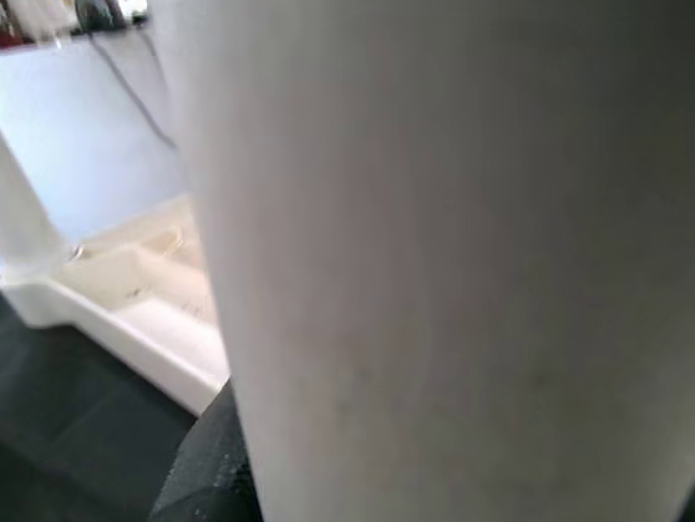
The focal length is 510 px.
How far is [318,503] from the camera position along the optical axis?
63 millimetres

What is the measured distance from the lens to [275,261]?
5.4 centimetres

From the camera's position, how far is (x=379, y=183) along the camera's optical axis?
1.84 inches

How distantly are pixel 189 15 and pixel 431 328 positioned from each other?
38 millimetres

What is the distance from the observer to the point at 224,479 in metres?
0.07

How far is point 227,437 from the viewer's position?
70mm

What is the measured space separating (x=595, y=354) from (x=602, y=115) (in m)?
0.02

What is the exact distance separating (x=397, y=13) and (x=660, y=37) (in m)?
0.02

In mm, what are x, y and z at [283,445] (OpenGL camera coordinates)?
(-8, -23, -63)

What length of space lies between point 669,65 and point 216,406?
69 mm

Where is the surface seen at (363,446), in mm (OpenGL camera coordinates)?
(2, -21, -57)

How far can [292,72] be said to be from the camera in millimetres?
47

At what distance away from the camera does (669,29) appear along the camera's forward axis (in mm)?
41

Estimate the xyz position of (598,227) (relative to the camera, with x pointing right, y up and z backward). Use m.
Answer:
(0.023, 0.003, -0.045)

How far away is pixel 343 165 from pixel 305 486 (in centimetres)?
4.0

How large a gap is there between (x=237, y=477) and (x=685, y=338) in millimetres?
55

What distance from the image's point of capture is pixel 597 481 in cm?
5.5

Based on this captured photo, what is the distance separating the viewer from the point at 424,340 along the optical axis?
1.99 inches
